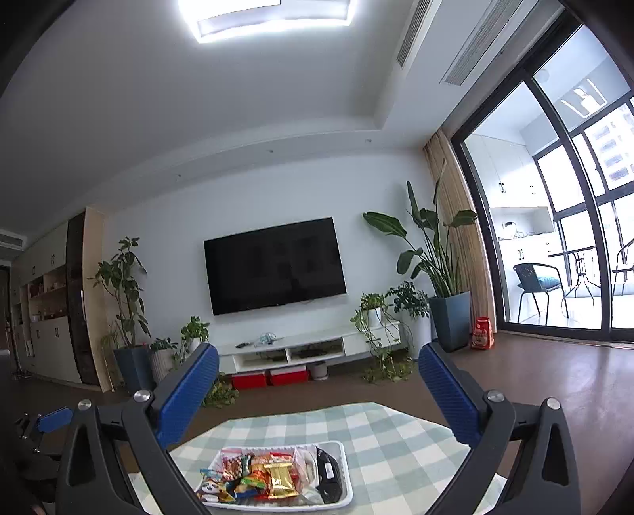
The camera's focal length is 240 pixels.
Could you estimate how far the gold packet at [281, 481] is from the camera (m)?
0.28 meters.

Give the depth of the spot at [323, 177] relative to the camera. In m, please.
2.57 meters.

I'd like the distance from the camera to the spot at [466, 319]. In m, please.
2.02 meters.

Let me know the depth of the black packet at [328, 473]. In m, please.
0.29 meters.

